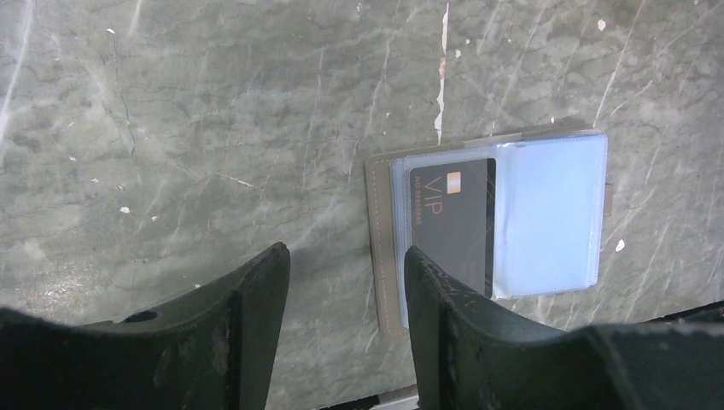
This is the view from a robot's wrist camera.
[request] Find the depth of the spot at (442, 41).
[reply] about 19.0 centimetres
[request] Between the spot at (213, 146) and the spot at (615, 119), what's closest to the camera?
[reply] the spot at (213, 146)
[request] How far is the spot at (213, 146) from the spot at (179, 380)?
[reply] about 11.7 centimetres
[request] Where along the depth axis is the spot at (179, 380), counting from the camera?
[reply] about 6.1 centimetres
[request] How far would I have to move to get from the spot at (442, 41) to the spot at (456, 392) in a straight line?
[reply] about 17.3 centimetres
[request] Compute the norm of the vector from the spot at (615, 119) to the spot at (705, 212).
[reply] about 15.6 centimetres
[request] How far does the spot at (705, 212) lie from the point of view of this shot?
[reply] about 31.8 centimetres
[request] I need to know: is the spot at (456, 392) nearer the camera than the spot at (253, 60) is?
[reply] yep
